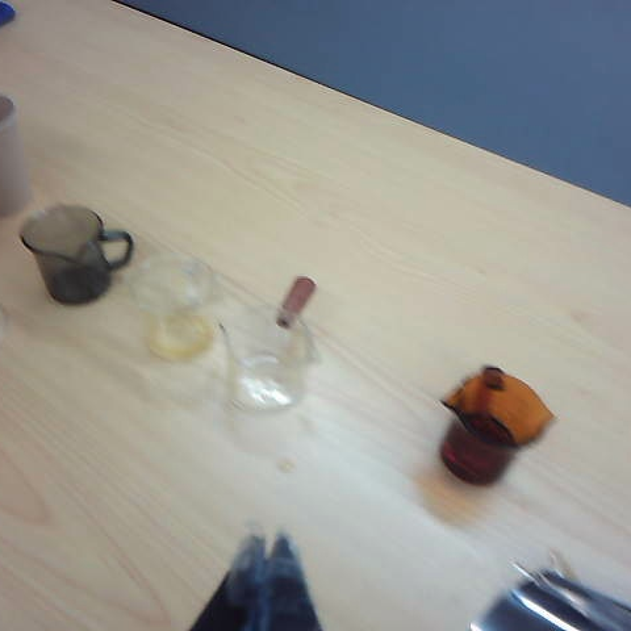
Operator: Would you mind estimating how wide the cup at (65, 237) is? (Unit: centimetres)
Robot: Approximately 6 cm.
